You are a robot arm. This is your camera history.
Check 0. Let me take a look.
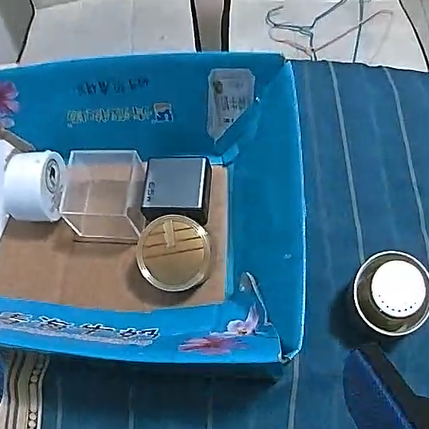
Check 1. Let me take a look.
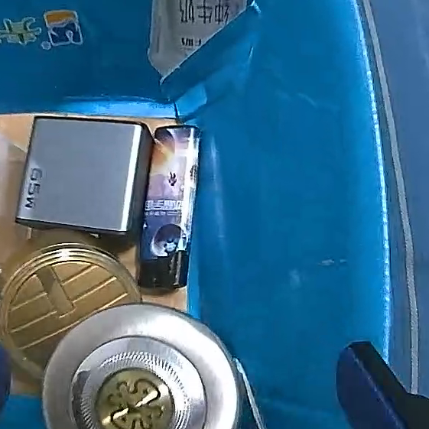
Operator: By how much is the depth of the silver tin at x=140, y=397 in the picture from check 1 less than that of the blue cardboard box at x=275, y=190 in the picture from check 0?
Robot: 21 cm
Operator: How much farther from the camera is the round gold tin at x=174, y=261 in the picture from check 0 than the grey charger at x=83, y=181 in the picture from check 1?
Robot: 17 cm
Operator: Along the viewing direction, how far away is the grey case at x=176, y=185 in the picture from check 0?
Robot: 41 cm
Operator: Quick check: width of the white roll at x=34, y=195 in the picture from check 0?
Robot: 6 cm
